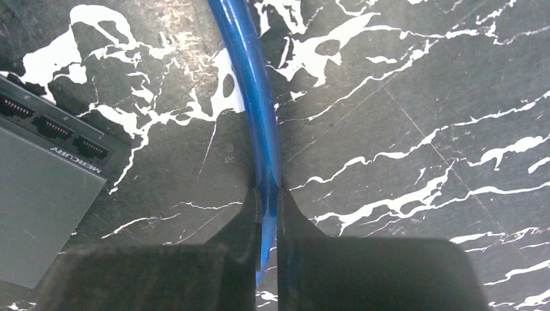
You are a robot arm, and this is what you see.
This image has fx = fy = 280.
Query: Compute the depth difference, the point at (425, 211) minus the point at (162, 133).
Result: Around 1.5 inches, I think.
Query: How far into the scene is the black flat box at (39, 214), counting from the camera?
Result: The camera is 4.7 inches from the black flat box at (39, 214).
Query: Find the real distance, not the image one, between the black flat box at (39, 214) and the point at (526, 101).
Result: They're about 8.7 inches apart.
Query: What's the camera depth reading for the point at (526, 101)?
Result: Roughly 5.0 inches from the viewpoint.
